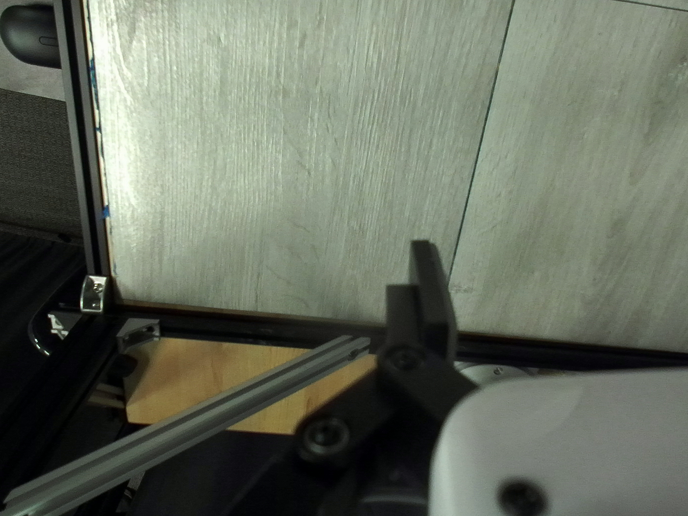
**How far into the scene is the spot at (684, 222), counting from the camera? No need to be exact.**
Maybe 45 cm.

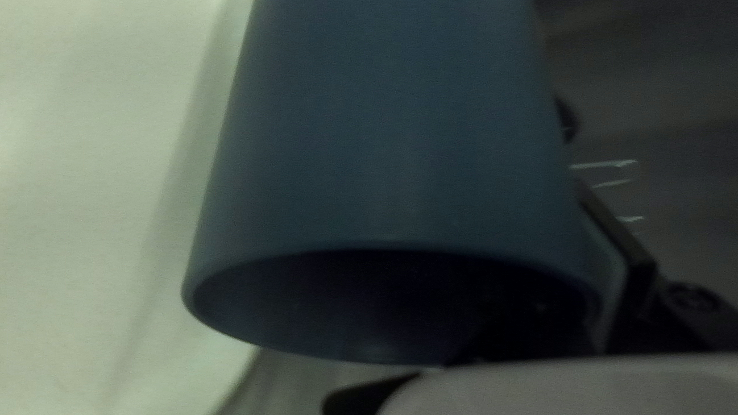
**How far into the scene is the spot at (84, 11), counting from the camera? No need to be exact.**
Maybe 18 cm.

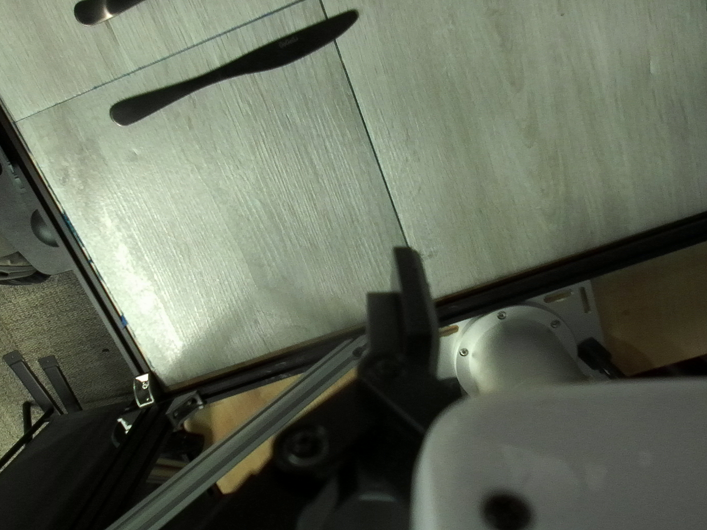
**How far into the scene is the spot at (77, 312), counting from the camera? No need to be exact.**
Maybe 159 cm.

